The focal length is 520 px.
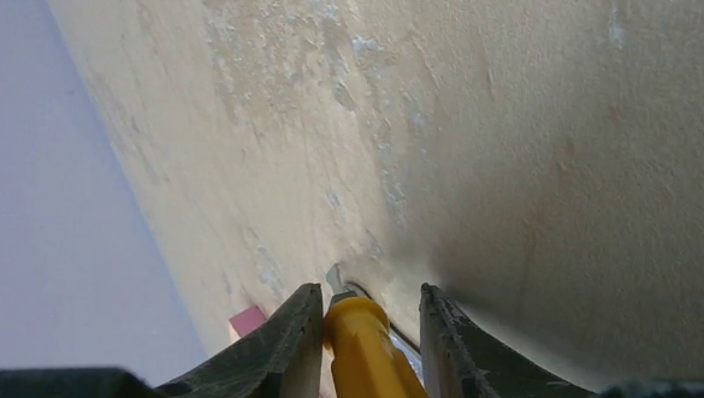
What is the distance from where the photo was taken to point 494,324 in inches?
5.31

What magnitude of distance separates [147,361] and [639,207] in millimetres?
727

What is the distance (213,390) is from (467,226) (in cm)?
7.3

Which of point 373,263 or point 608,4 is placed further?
point 373,263

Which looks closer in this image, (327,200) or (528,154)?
(528,154)

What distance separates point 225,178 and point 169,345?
0.521m

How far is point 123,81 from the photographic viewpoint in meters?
0.371

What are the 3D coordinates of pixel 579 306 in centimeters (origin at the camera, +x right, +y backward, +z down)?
(4.8, -10.6, 2.2)

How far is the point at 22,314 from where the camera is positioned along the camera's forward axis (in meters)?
0.584

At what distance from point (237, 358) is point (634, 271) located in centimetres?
7.2

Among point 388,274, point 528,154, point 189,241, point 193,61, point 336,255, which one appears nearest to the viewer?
point 528,154

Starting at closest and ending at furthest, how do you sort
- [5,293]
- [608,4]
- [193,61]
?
[608,4] < [193,61] < [5,293]

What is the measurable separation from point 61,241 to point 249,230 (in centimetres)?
39.9

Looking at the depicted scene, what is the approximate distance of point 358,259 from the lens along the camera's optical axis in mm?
185

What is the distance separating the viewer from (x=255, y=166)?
9.02 inches

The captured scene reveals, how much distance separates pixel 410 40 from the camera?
114mm

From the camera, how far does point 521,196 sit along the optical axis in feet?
0.350

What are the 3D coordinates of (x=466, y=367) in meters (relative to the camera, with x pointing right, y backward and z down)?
(0.019, -0.084, 0.028)

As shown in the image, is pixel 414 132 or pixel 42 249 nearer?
pixel 414 132

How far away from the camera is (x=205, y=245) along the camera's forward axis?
0.395 meters

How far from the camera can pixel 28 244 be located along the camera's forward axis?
1.841ft

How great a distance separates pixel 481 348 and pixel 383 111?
66 mm

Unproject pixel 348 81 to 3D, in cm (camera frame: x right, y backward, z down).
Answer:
(-0.1, -14.1, -3.1)
